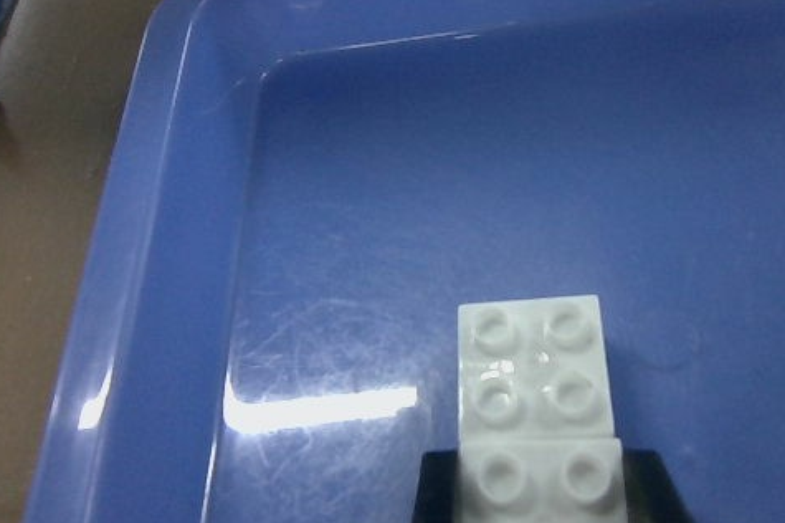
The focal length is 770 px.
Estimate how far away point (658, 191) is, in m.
0.21
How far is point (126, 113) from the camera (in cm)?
21.0
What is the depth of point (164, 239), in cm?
19.4
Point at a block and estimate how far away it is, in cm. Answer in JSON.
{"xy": [534, 379], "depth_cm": 16.2}
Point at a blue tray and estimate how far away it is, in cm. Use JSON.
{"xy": [706, 105], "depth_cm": 22.6}
